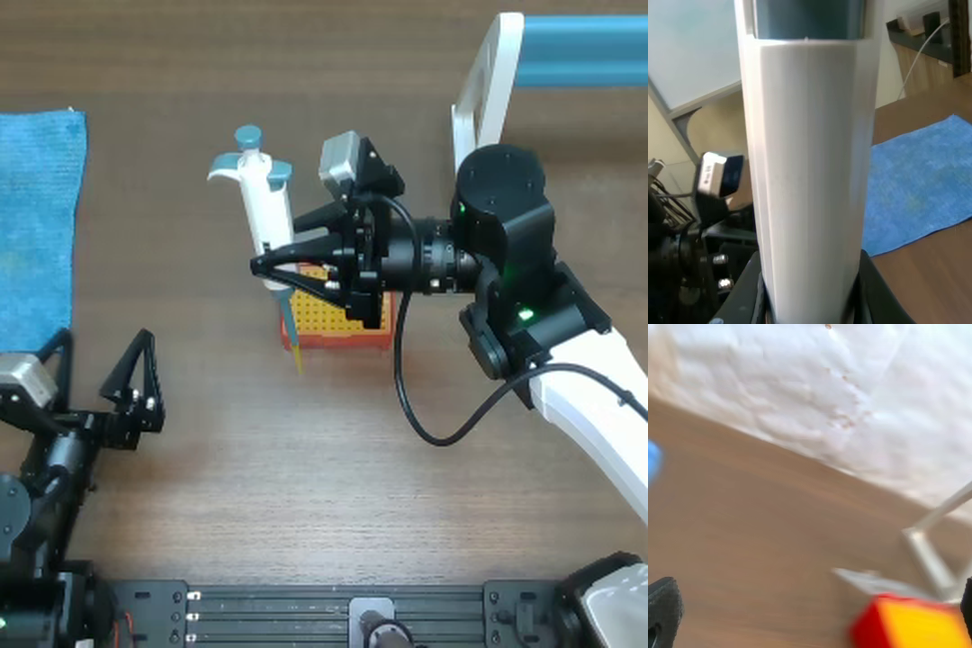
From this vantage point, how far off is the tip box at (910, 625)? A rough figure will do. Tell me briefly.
Maybe 29 cm.
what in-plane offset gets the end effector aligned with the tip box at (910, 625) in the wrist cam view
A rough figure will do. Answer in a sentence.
Correction is 9 cm to the right and 18 cm down.
